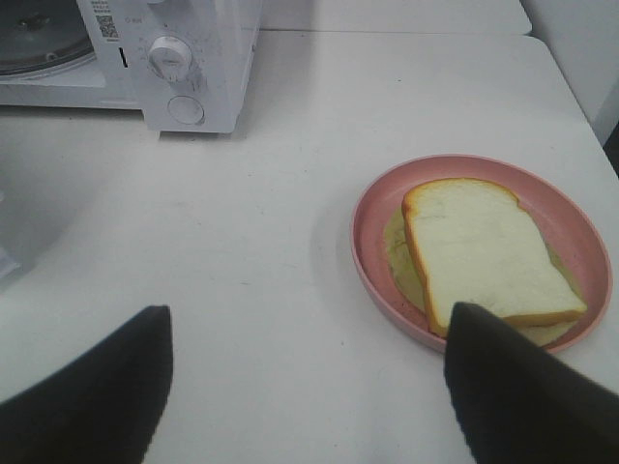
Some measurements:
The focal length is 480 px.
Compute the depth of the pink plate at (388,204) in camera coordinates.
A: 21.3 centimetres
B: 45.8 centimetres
B
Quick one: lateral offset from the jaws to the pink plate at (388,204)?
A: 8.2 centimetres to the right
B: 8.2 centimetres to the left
A
